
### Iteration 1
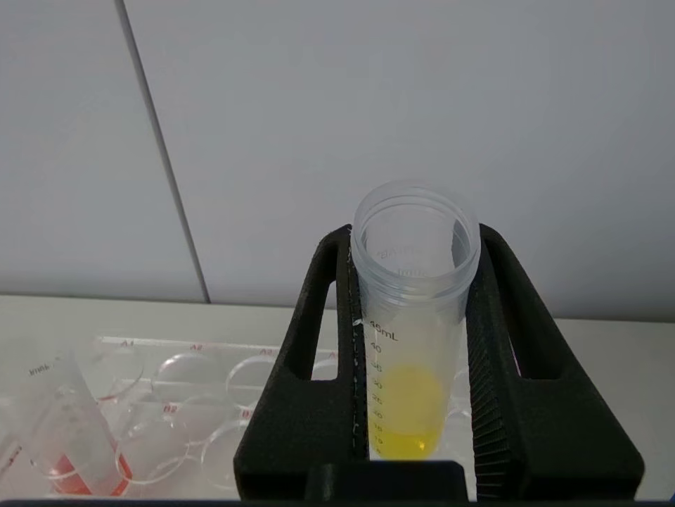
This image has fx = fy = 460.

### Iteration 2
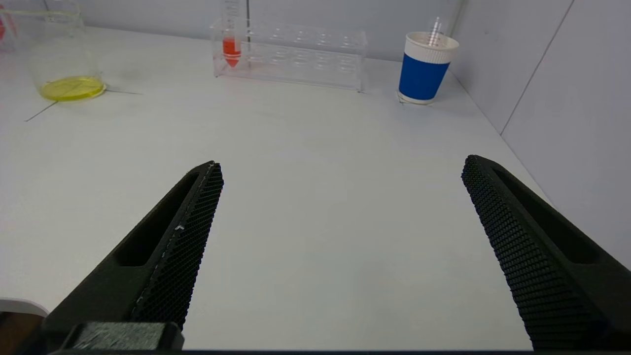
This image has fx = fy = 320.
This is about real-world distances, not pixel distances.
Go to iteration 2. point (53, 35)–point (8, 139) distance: 13 centimetres.
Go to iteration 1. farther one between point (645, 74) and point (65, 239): Point (65, 239).
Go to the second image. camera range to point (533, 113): 39 centimetres.
